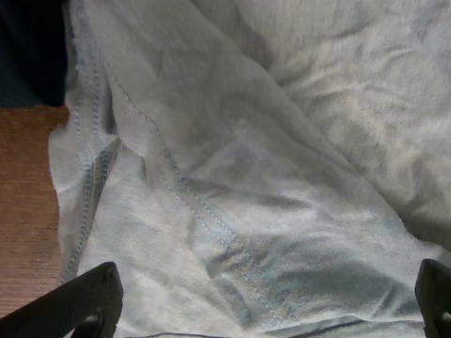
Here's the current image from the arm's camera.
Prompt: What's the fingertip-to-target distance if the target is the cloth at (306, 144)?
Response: 2.0 in.

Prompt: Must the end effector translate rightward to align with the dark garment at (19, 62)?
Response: No.

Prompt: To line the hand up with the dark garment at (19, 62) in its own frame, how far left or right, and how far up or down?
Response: Left: 3.3 in; up: 2.4 in.

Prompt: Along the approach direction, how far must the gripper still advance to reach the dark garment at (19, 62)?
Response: 1.4 in.

